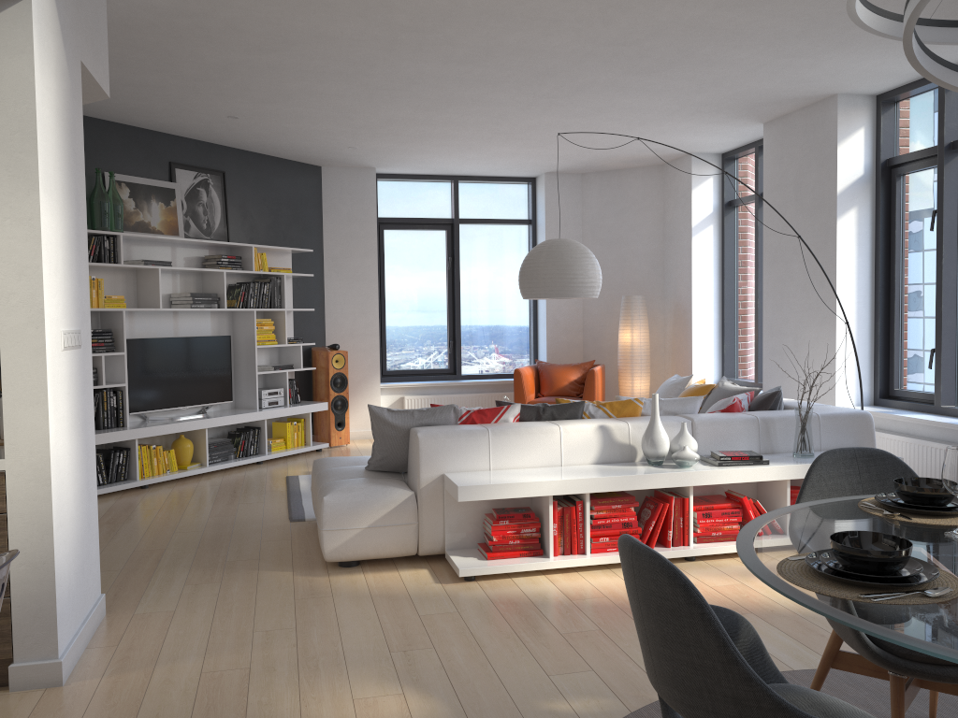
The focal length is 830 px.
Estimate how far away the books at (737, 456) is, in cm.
465.3
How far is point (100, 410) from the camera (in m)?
6.559
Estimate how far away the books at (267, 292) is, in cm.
814.0
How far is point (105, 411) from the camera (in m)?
6.593
